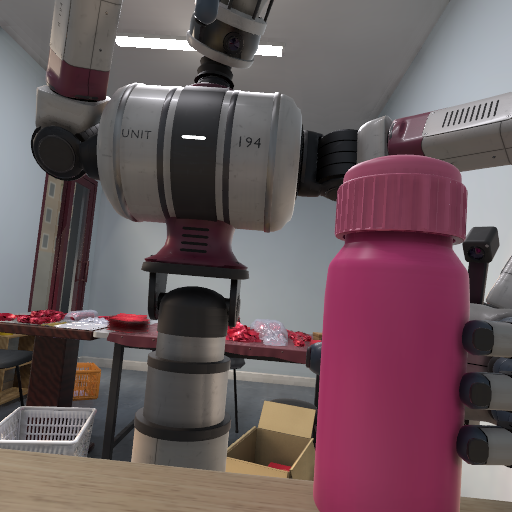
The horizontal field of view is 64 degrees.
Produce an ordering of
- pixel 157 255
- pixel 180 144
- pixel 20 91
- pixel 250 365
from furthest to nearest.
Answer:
pixel 250 365
pixel 20 91
pixel 157 255
pixel 180 144

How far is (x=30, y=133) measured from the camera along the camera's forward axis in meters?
3.353

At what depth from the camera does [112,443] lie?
6.557 feet

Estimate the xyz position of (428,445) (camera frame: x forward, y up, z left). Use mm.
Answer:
(170, -79, -72)

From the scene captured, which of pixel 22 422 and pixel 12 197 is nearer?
pixel 22 422

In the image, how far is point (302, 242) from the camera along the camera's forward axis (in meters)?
4.674

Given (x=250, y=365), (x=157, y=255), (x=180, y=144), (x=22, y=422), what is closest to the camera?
(x=180, y=144)

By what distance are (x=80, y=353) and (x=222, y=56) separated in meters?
4.588

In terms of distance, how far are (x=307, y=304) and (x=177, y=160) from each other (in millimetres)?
4121

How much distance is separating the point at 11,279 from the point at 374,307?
3.677 m

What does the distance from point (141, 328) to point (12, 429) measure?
2.466 ft

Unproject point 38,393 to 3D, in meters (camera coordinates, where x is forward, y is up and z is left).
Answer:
(2.240, -0.750, 1.186)

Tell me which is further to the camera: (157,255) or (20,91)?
(20,91)

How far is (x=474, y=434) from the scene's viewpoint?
0.569ft

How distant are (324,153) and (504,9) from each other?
5.276 ft

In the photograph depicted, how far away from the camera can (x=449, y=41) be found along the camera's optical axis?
225.3 cm

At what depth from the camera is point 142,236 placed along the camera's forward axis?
4740 millimetres

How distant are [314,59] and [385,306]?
3.172 meters

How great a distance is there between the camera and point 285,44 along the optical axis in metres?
2.803

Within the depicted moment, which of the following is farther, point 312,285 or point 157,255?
point 312,285

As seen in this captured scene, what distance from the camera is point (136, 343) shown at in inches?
76.59

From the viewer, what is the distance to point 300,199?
15.480 ft

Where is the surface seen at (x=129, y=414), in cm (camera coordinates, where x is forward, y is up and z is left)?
(306.9, -118.5, 94.6)
